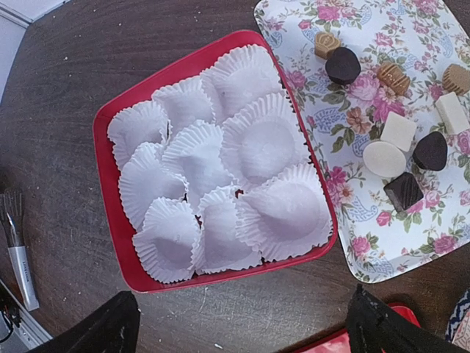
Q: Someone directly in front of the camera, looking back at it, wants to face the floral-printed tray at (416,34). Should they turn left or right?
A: left
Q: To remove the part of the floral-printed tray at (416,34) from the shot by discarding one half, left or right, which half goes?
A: right
